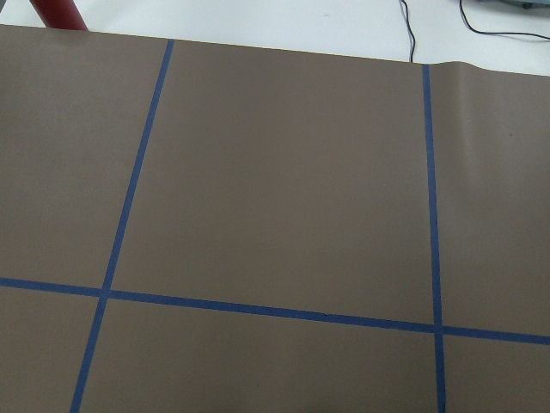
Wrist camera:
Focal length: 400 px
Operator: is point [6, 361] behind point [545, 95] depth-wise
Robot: No
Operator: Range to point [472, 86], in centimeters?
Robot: 60.4
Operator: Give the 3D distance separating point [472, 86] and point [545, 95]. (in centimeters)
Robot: 11.2
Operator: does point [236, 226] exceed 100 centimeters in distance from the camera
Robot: No
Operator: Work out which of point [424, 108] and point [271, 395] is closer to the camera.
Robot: point [271, 395]
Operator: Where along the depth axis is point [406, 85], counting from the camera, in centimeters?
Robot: 60.4
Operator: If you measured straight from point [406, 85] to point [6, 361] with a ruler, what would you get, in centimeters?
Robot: 63.7
